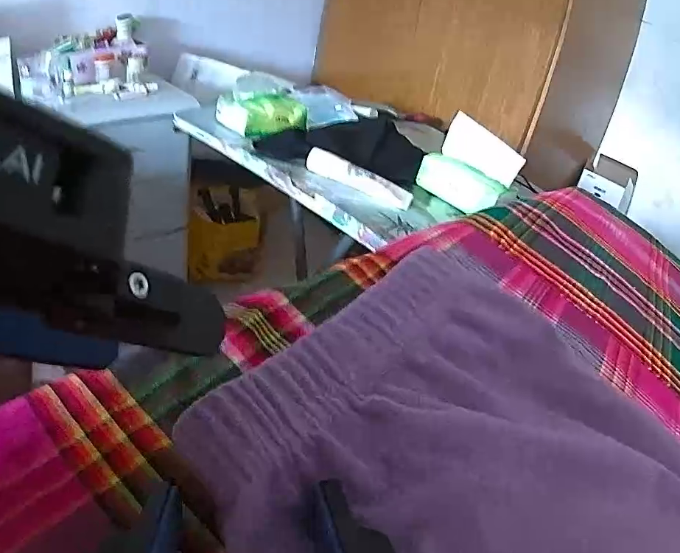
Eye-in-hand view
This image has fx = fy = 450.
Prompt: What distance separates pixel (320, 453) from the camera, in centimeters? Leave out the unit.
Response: 11.9

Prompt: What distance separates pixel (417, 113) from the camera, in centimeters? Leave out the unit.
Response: 116.7

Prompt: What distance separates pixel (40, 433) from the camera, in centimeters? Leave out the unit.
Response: 11.2

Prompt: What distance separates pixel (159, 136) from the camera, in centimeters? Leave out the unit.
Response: 81.4

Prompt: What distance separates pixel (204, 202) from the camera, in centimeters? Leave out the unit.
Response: 120.2

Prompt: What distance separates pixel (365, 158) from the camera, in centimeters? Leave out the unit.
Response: 69.3

